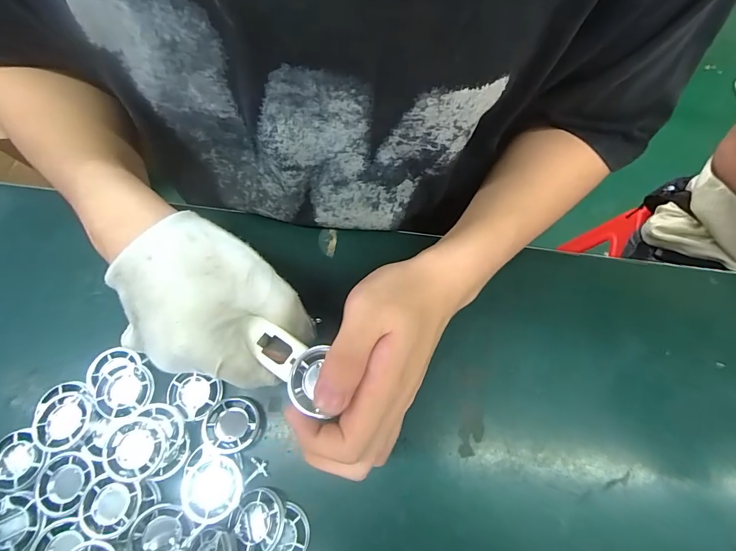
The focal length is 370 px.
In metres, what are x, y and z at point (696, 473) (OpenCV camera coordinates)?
(0.248, 0.149, 0.278)

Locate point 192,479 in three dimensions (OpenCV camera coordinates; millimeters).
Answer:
(-117, 137, 247)

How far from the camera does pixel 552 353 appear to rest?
30.4 centimetres

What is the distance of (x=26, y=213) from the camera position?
1.132 feet

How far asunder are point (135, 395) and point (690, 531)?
413 mm

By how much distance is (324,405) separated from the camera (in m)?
0.19

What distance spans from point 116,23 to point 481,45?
0.19m

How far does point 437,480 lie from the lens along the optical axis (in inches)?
10.49

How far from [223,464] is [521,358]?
23.6 cm

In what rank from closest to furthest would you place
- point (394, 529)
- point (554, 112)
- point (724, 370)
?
point (394, 529) → point (554, 112) → point (724, 370)

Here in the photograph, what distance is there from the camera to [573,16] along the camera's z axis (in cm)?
18.7

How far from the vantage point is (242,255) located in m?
0.21

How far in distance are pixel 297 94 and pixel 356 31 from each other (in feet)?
0.19

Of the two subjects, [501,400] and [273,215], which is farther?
[273,215]

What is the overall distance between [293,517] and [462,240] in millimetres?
220

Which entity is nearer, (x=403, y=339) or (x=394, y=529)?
(x=403, y=339)

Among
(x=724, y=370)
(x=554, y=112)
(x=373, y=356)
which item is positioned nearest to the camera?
(x=373, y=356)

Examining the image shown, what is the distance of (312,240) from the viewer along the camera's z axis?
15.59 inches

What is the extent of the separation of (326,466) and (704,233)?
1.889 ft

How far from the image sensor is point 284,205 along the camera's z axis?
0.31m

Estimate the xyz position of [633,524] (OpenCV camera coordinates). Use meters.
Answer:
(0.191, 0.179, 0.265)

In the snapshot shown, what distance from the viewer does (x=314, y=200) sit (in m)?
0.30

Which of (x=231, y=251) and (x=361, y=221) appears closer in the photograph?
(x=231, y=251)
